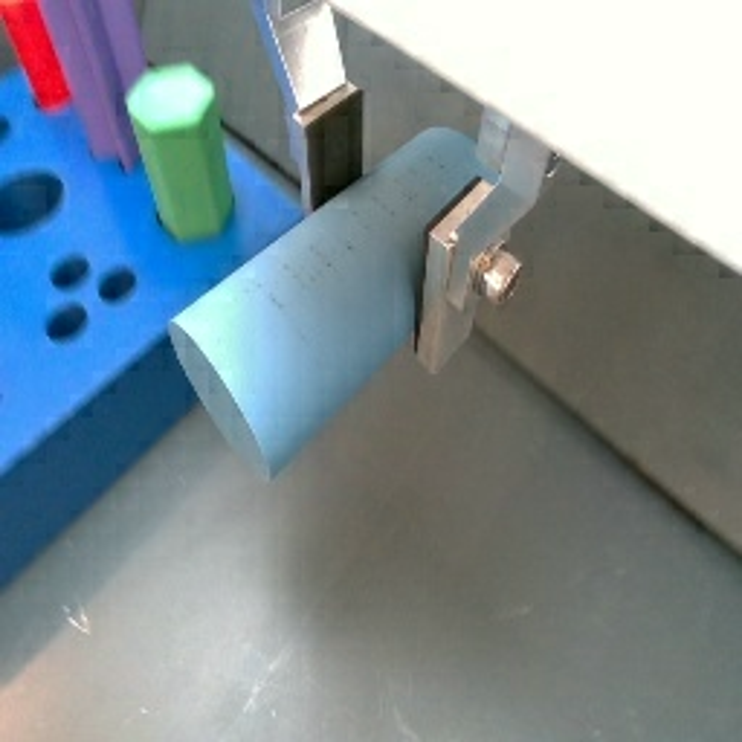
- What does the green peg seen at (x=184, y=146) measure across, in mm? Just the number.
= 38
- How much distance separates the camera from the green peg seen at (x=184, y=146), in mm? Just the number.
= 212
